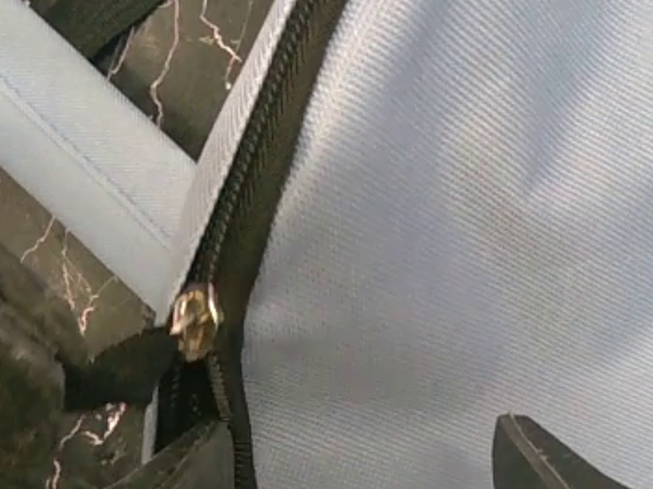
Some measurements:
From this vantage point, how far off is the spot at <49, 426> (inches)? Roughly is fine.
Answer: Its depth is about 3 inches.
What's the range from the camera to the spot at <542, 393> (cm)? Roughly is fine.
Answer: That's 17 centimeters.
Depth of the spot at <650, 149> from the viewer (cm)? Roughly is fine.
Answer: I'd say 17 centimeters.
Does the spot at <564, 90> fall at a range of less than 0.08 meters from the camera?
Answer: No.
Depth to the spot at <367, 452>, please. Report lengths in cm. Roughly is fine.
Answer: It's 16 centimeters away.
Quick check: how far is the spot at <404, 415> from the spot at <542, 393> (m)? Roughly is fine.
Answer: I'd say 0.03 meters.
